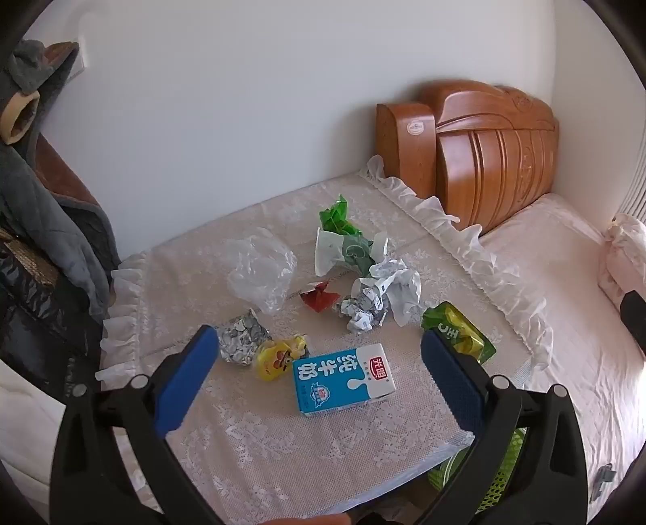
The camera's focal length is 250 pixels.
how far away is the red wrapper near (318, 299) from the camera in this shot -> 349mm
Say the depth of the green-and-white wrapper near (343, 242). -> 371mm
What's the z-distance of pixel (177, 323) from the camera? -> 359mm
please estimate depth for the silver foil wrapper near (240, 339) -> 335mm
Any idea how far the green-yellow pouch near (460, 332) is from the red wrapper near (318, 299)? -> 200mm
